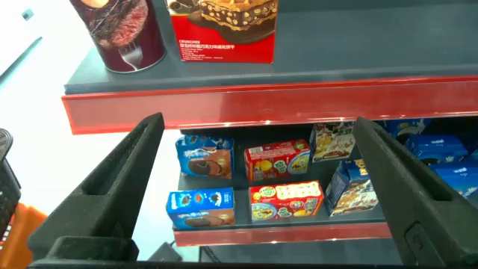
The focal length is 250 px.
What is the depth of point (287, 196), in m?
0.502
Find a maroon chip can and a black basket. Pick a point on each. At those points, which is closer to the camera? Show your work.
Maroon chip can: at (120, 19), depth ≈ 20.9 cm
Black basket: at (13, 191), depth ≈ 30.5 cm
Comparison: 20.9 < 30.5
Closer: maroon chip can
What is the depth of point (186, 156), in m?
0.594
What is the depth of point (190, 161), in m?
0.602
